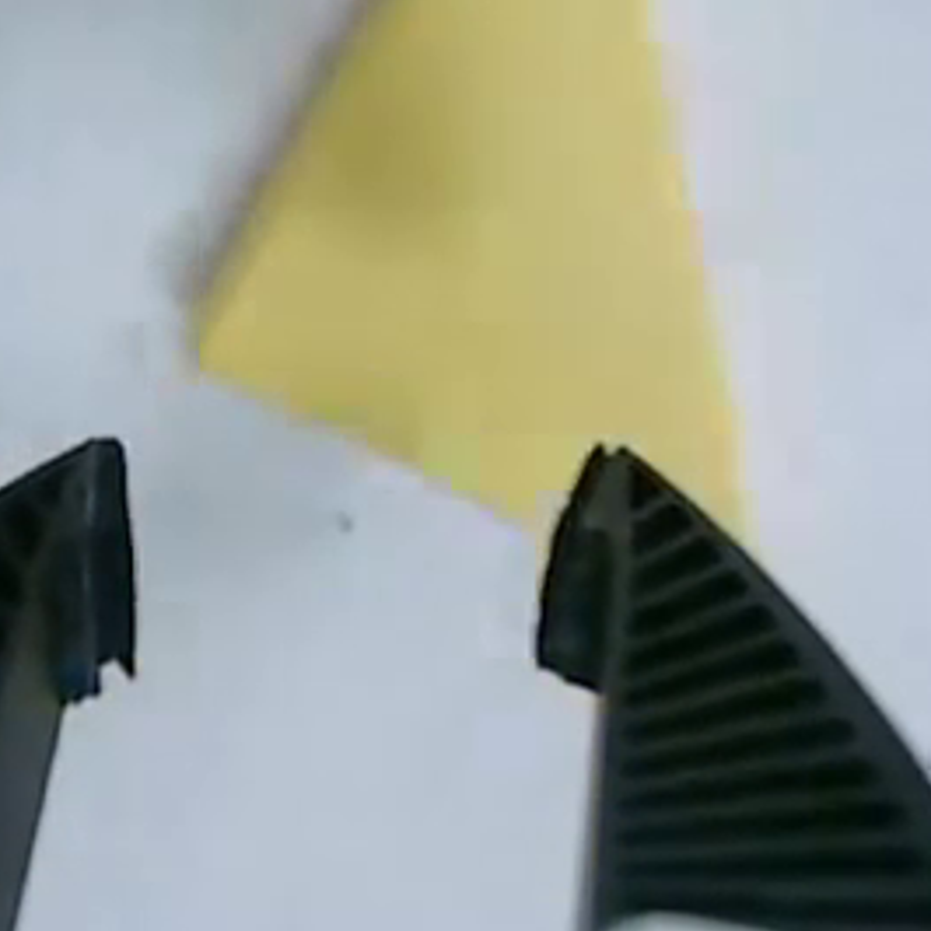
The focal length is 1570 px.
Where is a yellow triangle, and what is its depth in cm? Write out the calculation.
Location: (460, 278)
Endpoints: (268, 184), (667, 108)
Span in the image = sqrt((667 - 268)**2 + (184 - 108)**2) = 406 px
Real span ~ 3.8 cm
Distance from the camera = focal length * real span / span in the image = 1570 * 3.8 / 406 = 14.7 cm
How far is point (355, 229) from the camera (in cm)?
15.3
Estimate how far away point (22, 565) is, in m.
0.12
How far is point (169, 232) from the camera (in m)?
0.15
